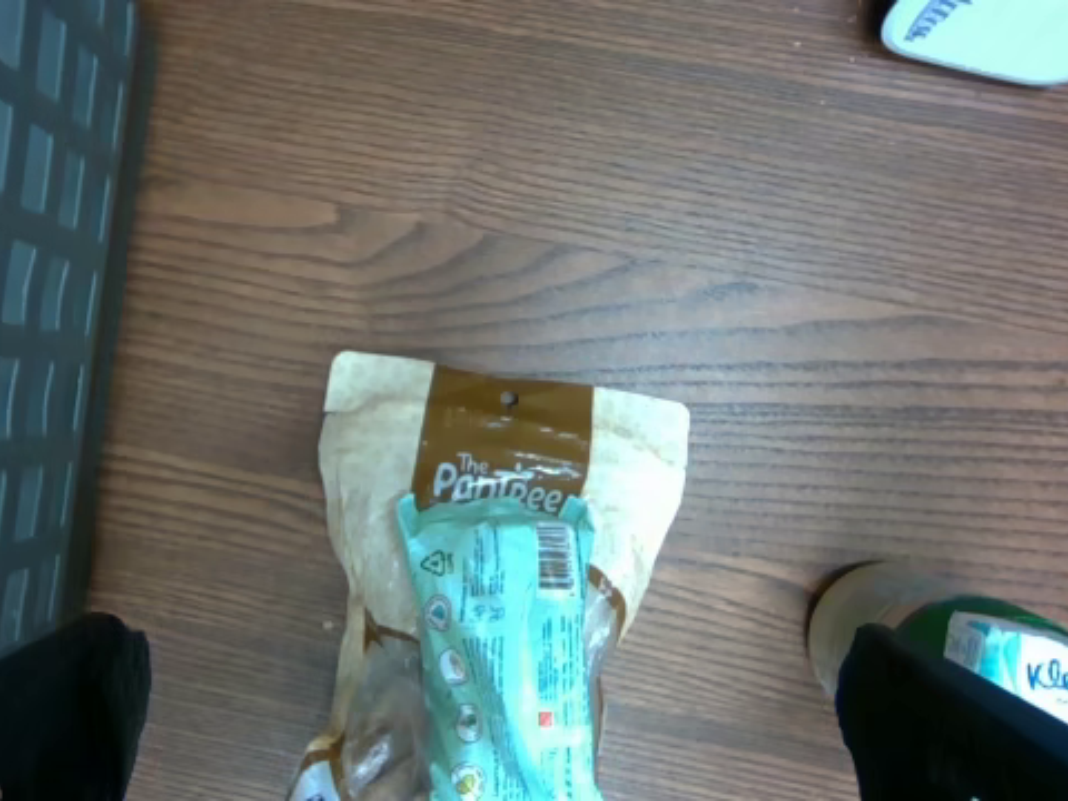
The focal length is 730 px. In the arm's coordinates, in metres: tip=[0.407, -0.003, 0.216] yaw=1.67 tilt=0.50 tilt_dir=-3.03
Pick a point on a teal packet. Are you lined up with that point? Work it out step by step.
Teal packet: pixel (499, 557)
Going straight down, the gripper lands at: (486, 509)
Gap right in the picture ≈ 0.005 m
Gap up in the picture ≈ -0.017 m
Picture right, in the arm's axes = (cos(yaw), sin(yaw)) = (cos(1.67), sin(1.67)) = (-0.099, 0.995)
Picture up, in the arm's axes = (-sin(yaw), cos(yaw)) = (-0.995, -0.099)
Move = gap right × picture right + gap up × picture up = 0.005 × (-0.099, 0.995) + (-0.017) × (-0.995, -0.099) = (0.016, 0.007) m
Goal = tip + move = (0.407, -0.003) + (0.016, 0.007) = (0.423, 0.004) m
Distance to move = √(0.016² + 0.007²) = 0.017 m
Lined up (within 0.02 m)? 0.017 < 0.02, so yes
